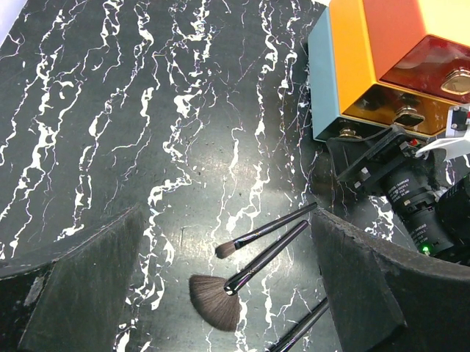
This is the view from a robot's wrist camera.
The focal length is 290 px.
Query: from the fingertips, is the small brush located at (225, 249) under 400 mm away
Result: Yes.
